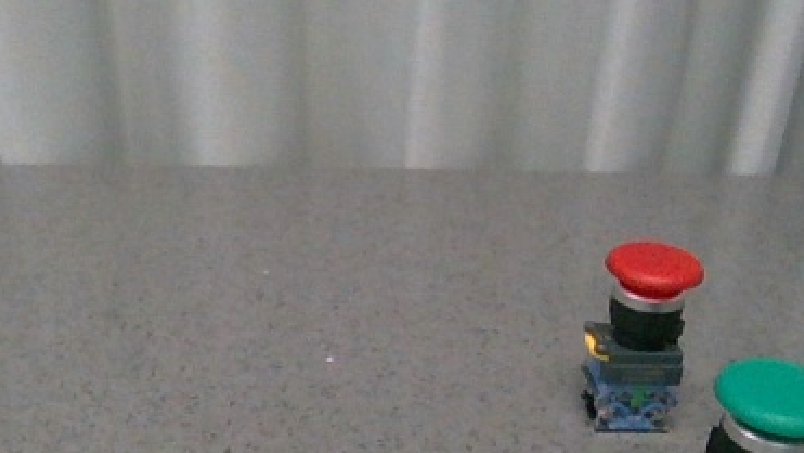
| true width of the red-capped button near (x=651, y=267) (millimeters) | 36 |
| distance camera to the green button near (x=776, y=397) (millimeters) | 266 |
